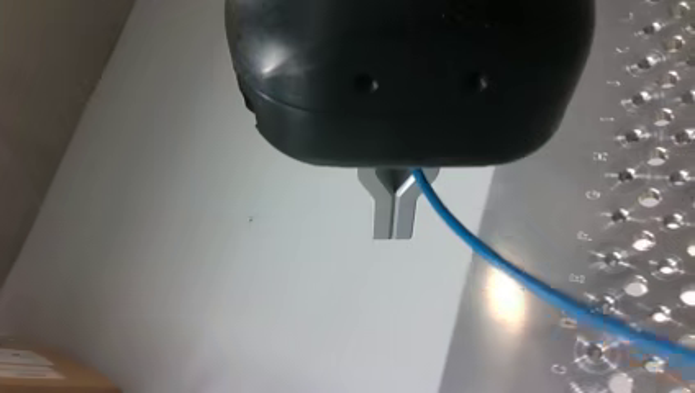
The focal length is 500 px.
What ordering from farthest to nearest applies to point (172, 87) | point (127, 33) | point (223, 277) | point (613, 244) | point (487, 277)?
point (127, 33) → point (172, 87) → point (223, 277) → point (487, 277) → point (613, 244)

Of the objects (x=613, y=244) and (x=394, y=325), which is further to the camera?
(x=394, y=325)

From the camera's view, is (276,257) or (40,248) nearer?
(276,257)

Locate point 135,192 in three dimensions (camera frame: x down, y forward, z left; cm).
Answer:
(-6.6, 168.0, 73.3)

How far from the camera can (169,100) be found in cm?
178.0

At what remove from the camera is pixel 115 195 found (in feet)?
5.71

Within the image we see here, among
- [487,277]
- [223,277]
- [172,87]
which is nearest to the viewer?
[487,277]

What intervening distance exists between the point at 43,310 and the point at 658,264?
1939 millimetres

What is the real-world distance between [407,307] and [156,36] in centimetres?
161.7

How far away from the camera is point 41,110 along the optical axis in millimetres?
1972

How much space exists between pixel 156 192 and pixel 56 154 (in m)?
0.73

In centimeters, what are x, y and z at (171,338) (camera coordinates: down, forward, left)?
(33.9, 134.1, 48.8)

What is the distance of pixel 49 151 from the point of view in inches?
79.50

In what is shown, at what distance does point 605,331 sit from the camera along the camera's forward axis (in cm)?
20.6

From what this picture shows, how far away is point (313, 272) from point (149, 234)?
668 millimetres

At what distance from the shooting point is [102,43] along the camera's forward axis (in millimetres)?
2119

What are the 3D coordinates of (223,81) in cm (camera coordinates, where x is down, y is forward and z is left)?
(-43.3, 164.8, 42.8)

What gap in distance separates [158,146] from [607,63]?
1.67 m

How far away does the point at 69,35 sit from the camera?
200.8 cm

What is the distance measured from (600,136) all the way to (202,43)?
1794 millimetres

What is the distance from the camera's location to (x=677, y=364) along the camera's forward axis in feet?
0.63

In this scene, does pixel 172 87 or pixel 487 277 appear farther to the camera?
pixel 172 87

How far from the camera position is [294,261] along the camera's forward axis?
1.21 metres
